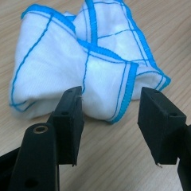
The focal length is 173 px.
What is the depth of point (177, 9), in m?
0.251
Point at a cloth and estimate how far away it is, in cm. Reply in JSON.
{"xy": [86, 59], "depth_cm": 15.3}
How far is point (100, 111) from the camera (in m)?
0.148
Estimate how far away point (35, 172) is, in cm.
5.1
